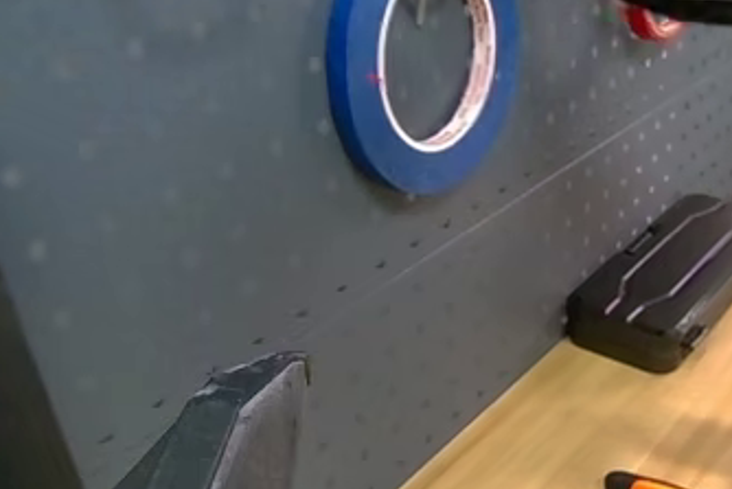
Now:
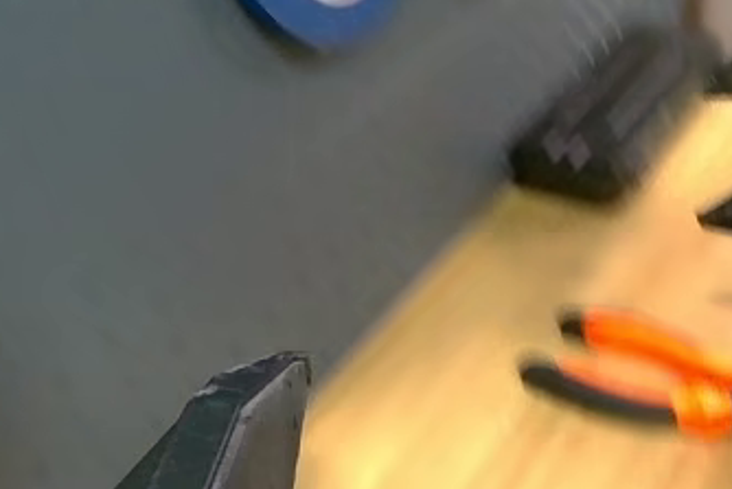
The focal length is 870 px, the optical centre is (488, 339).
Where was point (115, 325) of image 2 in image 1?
hidden
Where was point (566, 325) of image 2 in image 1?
[611, 483]
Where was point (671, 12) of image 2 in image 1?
[725, 186]
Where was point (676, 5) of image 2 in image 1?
[729, 180]
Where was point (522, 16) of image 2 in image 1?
[591, 179]
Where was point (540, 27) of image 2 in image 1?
[606, 190]
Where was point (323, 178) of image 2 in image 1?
[392, 314]
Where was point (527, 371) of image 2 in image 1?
out of view
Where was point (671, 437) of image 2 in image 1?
out of view
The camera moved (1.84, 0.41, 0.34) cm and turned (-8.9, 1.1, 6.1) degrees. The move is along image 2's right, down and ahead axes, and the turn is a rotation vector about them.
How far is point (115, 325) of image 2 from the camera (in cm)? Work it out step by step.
In image 1: hidden, so can't triangulate
Estimated depth: about 32.0 cm
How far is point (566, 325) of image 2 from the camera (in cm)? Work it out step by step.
In image 1: (611, 483)
Lens distortion: small
Corrected for the turn = (611, 483) rotated by (8.9, -1.1, -6.1) degrees = (600, 334)
Parallax in x = 600 - 566 = 34 px
Pixels from centre = 600 - 488 = 112 px
Depth = (focal length * move right - pixels from centre * move ahead) / parallax = (870 * 1.84 - 112 * 0.34) / 34 = (1600.8 - 38.08) / 34 = 1562.72 / 34 = 46.0 cm
